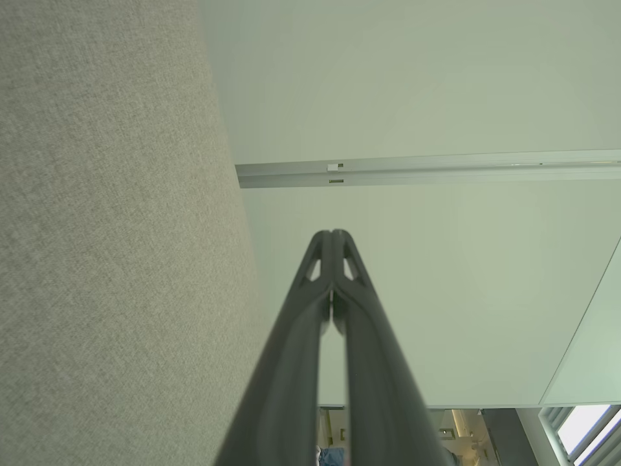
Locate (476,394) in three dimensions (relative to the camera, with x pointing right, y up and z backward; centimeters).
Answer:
(59.9, -58.2, -111.3)

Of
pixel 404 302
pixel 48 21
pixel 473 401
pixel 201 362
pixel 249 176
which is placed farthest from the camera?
pixel 473 401

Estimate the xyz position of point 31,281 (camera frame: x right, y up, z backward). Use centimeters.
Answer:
(-12.9, -2.2, -14.7)

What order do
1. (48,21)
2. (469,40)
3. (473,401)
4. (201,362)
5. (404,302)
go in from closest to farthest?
(48,21)
(201,362)
(469,40)
(404,302)
(473,401)

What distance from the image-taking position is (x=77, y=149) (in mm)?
170

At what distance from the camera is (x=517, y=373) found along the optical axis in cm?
104.0

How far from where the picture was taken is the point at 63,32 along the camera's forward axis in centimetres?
15.8

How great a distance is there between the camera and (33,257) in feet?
0.484

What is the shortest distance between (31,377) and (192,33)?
30.7 cm

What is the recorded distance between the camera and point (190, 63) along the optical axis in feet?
0.964

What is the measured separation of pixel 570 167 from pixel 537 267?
288 millimetres

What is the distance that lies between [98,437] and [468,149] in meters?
0.728

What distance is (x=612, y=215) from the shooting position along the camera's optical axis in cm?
69.5

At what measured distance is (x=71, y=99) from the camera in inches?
6.52

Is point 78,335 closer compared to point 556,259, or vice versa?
point 78,335

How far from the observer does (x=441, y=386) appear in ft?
3.630

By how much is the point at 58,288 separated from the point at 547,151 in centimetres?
82.0

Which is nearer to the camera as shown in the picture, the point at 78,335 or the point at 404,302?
the point at 78,335

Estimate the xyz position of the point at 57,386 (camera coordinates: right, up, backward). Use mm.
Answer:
(-127, -78, -160)

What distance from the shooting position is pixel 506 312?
910 mm

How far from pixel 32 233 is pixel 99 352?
7.9cm

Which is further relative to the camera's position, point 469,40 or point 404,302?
point 404,302

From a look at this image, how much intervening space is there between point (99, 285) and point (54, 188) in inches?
2.37
